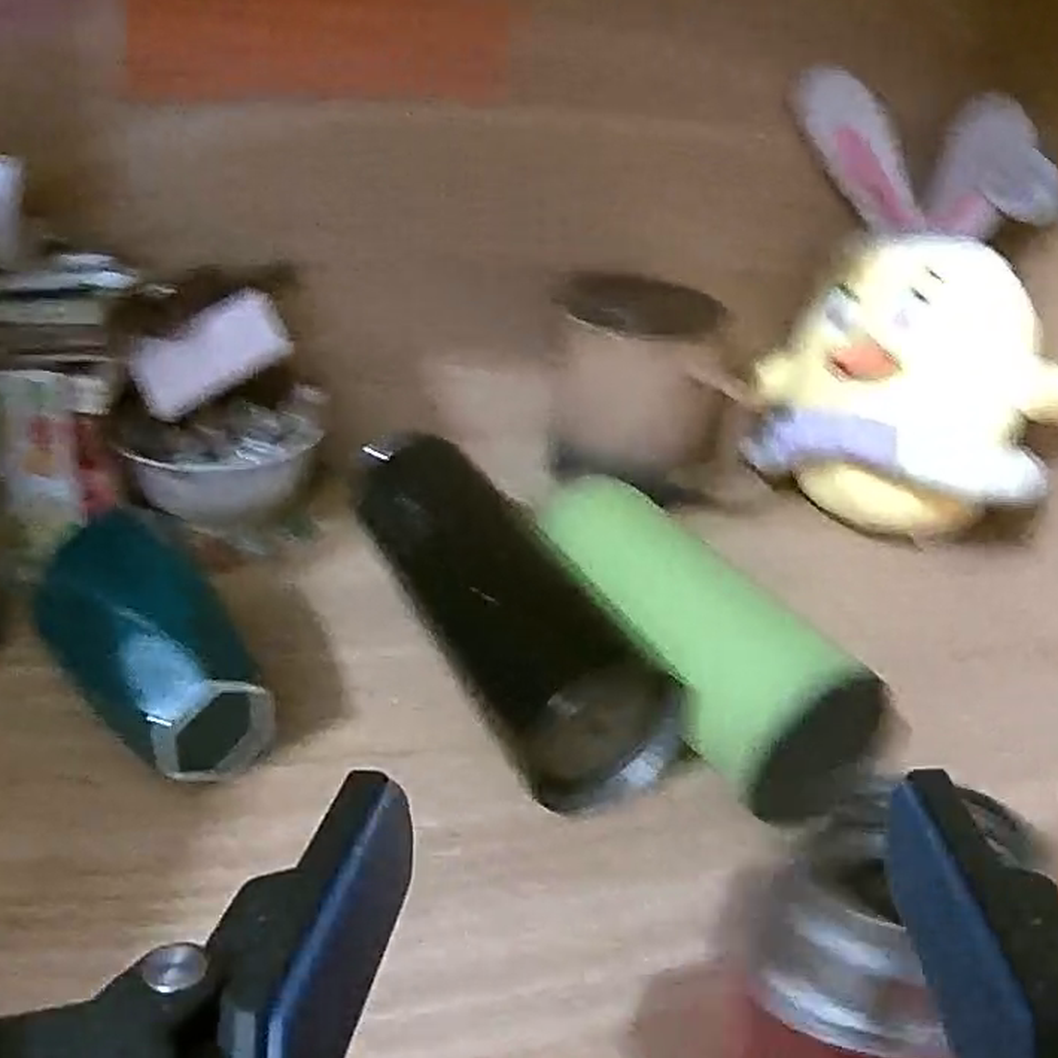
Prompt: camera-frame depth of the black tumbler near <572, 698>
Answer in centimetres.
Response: 29 centimetres

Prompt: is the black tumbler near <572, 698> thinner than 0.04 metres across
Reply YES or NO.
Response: NO

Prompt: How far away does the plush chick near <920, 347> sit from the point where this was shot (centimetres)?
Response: 47 centimetres

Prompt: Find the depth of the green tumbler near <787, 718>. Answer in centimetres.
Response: 29 centimetres

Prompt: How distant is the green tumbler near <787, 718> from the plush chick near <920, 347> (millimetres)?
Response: 266 millimetres

